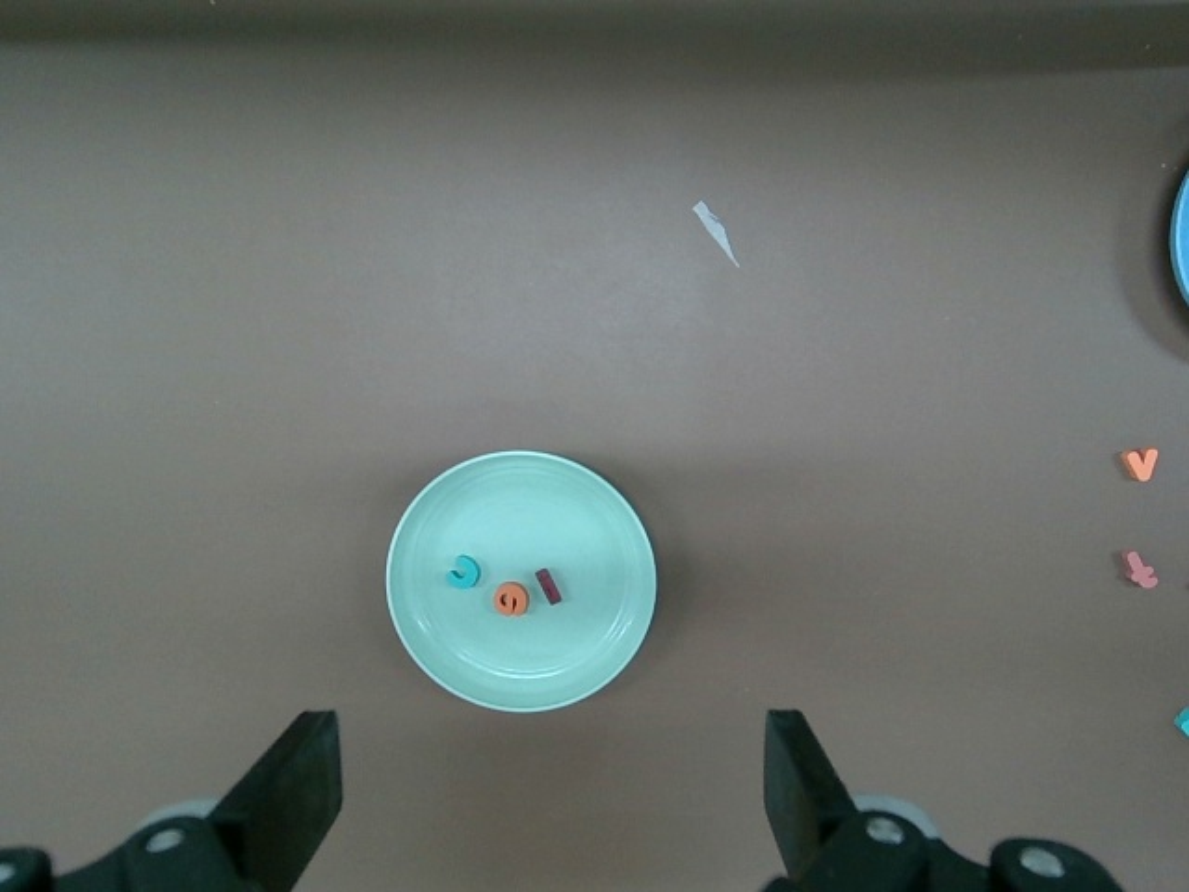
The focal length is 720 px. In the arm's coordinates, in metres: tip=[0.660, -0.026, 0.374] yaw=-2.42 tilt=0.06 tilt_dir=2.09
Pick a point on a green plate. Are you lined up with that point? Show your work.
Green plate: at (586, 632)
Going straight down, the gripper lands at: (592, 463)
Offset right in the image ≈ -0.007 m
Offset up in the image ≈ -0.128 m
Image right, in the arm's axes = (cos(yaw), sin(yaw)) = (cos(-2.42), sin(-2.42)) = (-0.751, -0.661)
Image up, in the arm's axes = (-sin(yaw), cos(yaw)) = (0.661, -0.751)
Move = offset right × image right + offset up × image up = -0.007 × (-0.751, -0.661) + (-0.128) × (0.661, -0.751) = (-0.079, 0.101) m
New position = tip + move = (0.660, -0.026) + (-0.079, 0.101) = (0.581, 0.075) m
Distance to move = √((-0.079)² + 0.101²) = 0.128 m
Lined up (within 0.02 m)? 0.128 ≥ 0.02, so no
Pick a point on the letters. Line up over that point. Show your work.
Letters: at (511, 597)
Going straight down, the gripper lands at: (592, 463)
Offset right in the image ≈ -0.062 m
Offset up in the image ≈ -0.098 m
Image right, in the arm's axes = (cos(yaw), sin(yaw)) = (cos(-2.42), sin(-2.42)) = (-0.751, -0.661)
Image up, in the arm's axes = (-sin(yaw), cos(yaw)) = (0.661, -0.751)
Move = offset right × image right + offset up × image up = -0.062 × (-0.751, -0.661) + (-0.098) × (0.661, -0.751) = (-0.018, 0.115) m
New position = tip + move = (0.660, -0.026) + (-0.018, 0.115) = (0.642, 0.089) m
Distance to move = √((-0.018)² + 0.115²) = 0.116 m
Lined up before the move (within 0.02 m)? 0.116 ≥ 0.02, so no
